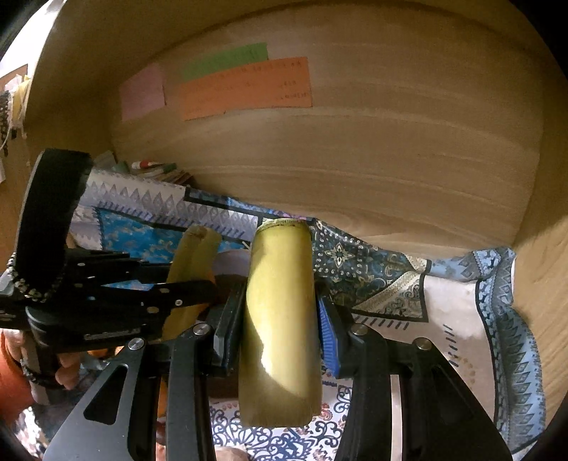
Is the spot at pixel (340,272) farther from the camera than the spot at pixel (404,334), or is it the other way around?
spot at pixel (340,272)
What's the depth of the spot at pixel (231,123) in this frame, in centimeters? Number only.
26.0
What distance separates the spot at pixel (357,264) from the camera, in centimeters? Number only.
27.5
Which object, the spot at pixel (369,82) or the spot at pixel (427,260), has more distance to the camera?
spot at pixel (427,260)
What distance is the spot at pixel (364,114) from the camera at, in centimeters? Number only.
19.6
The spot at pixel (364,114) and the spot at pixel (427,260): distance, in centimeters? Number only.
18.3
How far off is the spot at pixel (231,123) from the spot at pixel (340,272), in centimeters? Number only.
24.7
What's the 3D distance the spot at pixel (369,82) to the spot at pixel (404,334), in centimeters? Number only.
26.7
